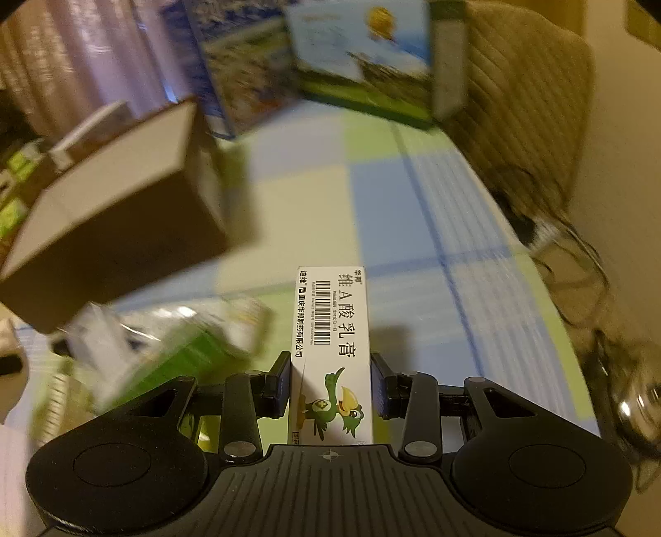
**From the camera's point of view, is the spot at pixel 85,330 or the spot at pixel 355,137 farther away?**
The spot at pixel 355,137

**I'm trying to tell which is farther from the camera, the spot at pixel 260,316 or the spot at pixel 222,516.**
The spot at pixel 260,316

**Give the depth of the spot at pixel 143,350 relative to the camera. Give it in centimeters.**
26.8 centimetres

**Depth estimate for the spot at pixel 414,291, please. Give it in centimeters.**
25.8 centimetres

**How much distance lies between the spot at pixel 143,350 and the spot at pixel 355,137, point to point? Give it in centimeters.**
38.7 centimetres

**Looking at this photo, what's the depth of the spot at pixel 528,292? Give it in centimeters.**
23.5 centimetres

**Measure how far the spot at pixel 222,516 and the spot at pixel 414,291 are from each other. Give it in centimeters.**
24.0 centimetres

